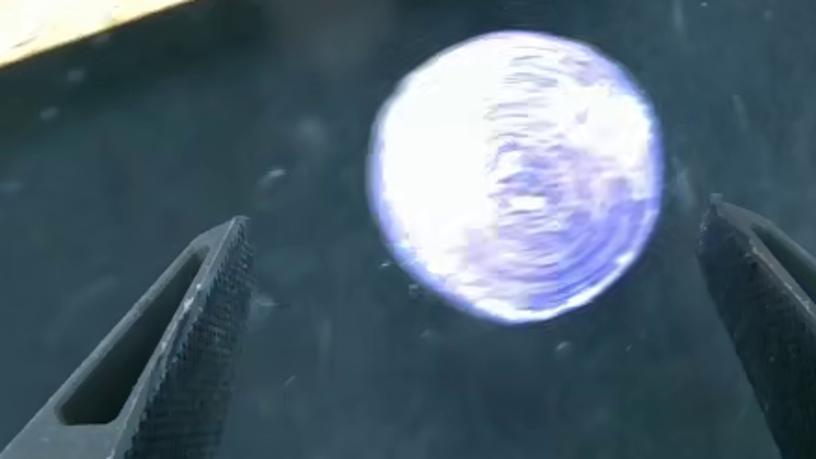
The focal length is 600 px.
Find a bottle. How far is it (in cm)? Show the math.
Location: (517, 173)
Opposite edges: (516, 32), (516, 322)
Apparent span = 322 − 32 = 290 px
Actual span ≈ 6.2 cm
Depth = focal length × actual span ÷ apparent span = 600 × 6.2 ÷ 290 = 12.8 cm
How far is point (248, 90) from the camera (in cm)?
22.4
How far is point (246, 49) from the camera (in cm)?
22.1
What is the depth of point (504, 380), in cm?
25.7
